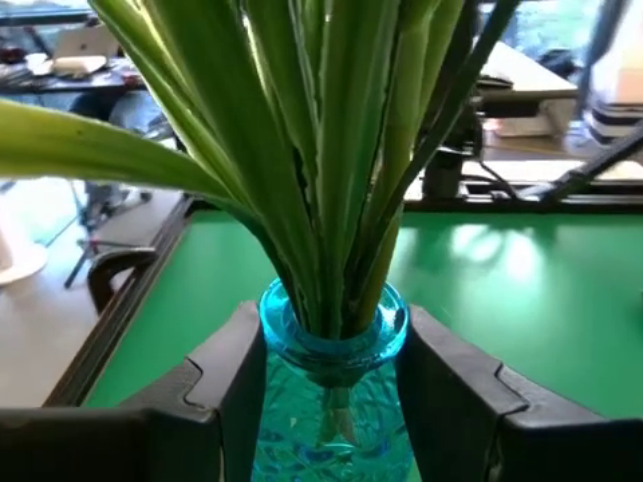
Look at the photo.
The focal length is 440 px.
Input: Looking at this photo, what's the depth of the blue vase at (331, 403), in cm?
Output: About 9.7 cm
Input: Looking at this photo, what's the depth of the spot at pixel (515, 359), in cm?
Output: About 40.0 cm
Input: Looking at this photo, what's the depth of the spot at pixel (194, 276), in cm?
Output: About 50.5 cm
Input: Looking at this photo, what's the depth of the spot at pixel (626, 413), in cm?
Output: About 35.3 cm
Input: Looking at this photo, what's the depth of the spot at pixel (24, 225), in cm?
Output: About 224.9 cm
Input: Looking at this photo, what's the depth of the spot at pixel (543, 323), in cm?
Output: About 43.6 cm
